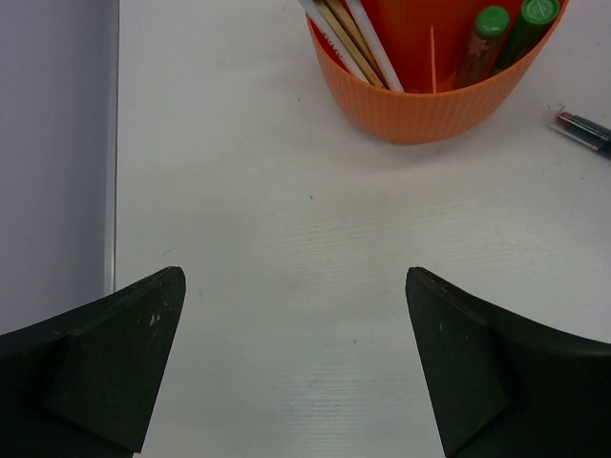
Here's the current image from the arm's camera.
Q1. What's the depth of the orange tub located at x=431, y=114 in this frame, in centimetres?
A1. Close to 22.2 cm.

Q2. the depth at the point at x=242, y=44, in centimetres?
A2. Somewhere near 34.1 cm.

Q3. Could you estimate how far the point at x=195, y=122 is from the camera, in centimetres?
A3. That's 33.7 cm.

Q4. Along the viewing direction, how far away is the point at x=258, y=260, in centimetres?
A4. It's about 30.4 cm away.

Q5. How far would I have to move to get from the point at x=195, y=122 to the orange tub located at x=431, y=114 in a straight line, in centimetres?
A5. Roughly 21.3 cm.

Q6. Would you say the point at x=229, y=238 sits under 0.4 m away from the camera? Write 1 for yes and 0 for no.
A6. 1

